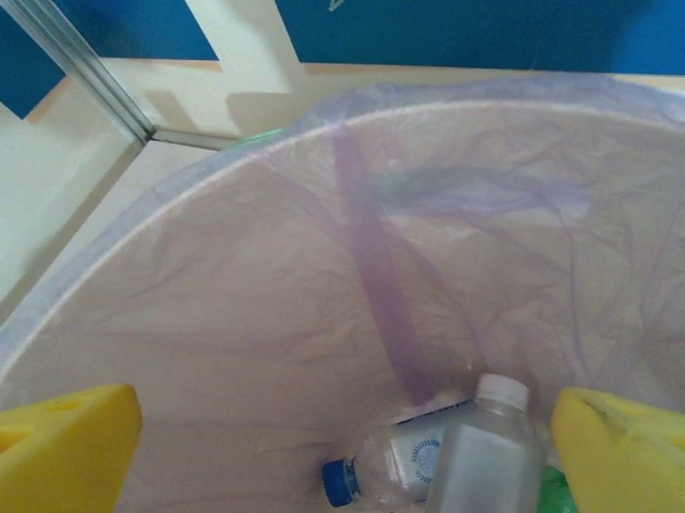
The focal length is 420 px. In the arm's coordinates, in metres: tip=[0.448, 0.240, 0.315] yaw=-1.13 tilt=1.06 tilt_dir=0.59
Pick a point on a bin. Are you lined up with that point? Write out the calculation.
Bin: at (253, 323)
Spot straight below the gripper: (428, 482)
Offset right in the image ≈ -0.063 m
Offset up in the image ≈ 0.056 m
Image right, in the arm's axes = (cos(yaw), sin(yaw)) = (cos(-1.13), sin(-1.13)) = (0.427, -0.904)
Image up, in the arm's axes = (-sin(yaw), cos(yaw)) = (0.904, 0.427)
Move = offset right * image right + offset up * image up = -0.063 * (0.427, -0.904) + 0.056 * (0.904, 0.427) = (0.024, 0.081) m
New position = tip + move = (0.448, 0.240) + (0.024, 0.081) = (0.472, 0.321) m
Distance to move = sqrt(0.024^2 + 0.081^2) = 0.084 m
Lined up (within 0.02 m)? 0.084 >= 0.02, so no
